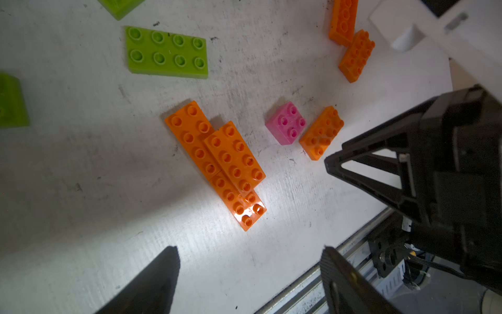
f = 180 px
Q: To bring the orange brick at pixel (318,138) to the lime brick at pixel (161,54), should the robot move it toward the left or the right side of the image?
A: left
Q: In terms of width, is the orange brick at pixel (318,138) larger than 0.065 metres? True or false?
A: false
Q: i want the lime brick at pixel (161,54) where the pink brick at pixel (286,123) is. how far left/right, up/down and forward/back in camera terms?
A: right by 0.110 metres / down by 0.046 metres / forward by 0.037 metres
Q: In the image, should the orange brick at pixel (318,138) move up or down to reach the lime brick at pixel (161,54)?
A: up
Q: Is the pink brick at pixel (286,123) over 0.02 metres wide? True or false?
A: true
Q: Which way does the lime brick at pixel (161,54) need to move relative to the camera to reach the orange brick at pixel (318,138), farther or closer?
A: farther
